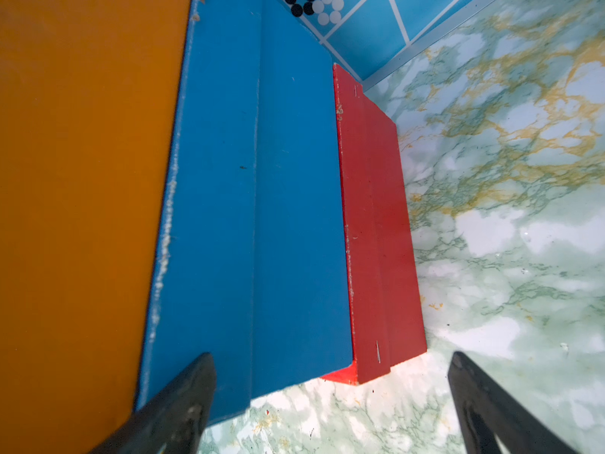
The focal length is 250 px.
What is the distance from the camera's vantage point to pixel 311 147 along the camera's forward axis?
0.596ft

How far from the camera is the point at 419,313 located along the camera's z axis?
0.235m

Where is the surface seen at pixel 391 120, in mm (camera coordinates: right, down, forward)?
(106, -118, 290)

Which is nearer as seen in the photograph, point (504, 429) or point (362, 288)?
point (504, 429)

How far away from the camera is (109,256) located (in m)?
0.096

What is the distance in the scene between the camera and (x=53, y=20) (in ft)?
0.323

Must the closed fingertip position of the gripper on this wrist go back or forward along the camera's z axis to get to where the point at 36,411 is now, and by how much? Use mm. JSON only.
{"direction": "back", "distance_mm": 17}

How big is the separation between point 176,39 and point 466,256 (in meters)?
0.258

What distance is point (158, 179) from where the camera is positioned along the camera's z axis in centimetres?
11.1

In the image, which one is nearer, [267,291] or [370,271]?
[267,291]

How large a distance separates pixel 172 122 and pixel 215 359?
98 millimetres

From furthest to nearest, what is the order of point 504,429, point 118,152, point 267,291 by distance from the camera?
1. point 267,291
2. point 118,152
3. point 504,429

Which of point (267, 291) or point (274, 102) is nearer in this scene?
point (267, 291)

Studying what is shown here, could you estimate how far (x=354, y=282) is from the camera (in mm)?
176

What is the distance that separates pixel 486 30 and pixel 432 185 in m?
0.157

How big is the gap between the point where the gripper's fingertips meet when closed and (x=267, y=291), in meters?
0.051

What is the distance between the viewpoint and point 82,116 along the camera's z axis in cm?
9.9

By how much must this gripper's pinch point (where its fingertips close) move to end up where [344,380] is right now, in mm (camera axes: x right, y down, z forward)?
(19, 44, 69)

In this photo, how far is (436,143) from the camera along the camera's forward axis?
0.260 meters

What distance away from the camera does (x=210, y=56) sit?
13.7 cm

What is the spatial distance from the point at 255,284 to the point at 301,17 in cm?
31.7

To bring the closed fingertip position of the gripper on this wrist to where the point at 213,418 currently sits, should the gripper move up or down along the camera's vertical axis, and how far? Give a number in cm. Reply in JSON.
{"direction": "down", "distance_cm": 1.9}

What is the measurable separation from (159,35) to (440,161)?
0.818 feet

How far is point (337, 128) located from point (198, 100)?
4.45 inches

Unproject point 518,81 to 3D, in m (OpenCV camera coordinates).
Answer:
(0.198, -0.124, 0.212)

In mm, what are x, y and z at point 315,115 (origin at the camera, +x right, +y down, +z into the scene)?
(11, -79, 192)

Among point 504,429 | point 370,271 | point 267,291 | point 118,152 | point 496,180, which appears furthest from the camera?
point 496,180
